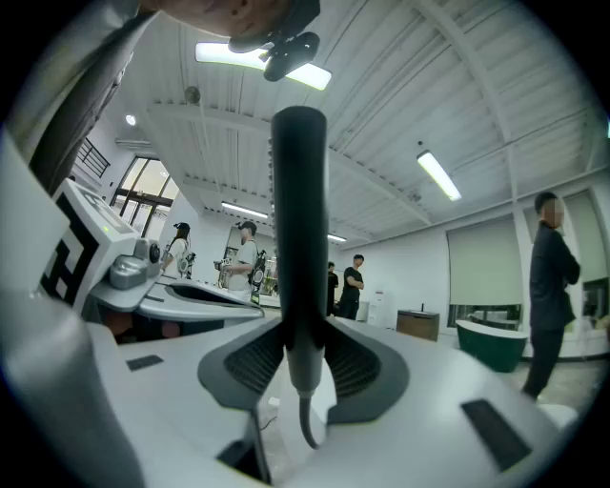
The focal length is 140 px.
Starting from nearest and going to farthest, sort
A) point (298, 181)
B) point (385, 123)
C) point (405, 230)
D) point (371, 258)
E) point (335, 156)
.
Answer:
1. point (298, 181)
2. point (385, 123)
3. point (335, 156)
4. point (405, 230)
5. point (371, 258)

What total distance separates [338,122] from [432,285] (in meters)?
3.436

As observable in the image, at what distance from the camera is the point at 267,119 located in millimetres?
1393

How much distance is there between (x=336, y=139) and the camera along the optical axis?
1564 millimetres

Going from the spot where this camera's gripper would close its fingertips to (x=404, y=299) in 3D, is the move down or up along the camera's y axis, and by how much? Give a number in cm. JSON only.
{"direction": "down", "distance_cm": 128.0}

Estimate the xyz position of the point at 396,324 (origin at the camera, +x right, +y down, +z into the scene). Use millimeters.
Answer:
(1828, 1632, 2386)

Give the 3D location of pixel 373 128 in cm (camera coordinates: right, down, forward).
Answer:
(76.9, -133.5, 129.8)

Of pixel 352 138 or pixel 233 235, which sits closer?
pixel 352 138

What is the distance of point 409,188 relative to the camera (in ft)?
6.745

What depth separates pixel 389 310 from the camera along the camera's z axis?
315.6cm

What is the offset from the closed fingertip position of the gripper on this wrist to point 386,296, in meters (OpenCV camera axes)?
(2.104, 1.339, 3.238)

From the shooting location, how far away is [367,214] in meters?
3.158

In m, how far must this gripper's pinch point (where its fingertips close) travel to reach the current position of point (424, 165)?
1.993

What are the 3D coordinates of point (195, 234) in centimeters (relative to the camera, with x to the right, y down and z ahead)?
(-357.0, -28.7, 395.7)

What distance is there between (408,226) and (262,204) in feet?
11.637

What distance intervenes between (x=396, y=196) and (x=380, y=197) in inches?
16.11

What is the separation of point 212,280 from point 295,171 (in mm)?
5054

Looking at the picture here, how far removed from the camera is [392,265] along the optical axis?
3461mm

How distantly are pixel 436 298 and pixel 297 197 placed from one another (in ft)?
12.067

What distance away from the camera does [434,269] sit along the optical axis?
247.4 cm

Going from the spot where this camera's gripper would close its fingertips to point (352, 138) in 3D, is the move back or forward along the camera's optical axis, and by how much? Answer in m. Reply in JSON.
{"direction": "forward", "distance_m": 1.397}

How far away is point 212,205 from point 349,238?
4.510 m

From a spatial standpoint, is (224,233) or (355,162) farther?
(224,233)

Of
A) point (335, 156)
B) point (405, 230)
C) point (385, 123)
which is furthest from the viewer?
point (405, 230)

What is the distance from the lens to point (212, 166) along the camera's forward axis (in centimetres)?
219.7

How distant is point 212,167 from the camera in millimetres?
2241

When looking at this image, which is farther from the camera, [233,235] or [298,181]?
[233,235]
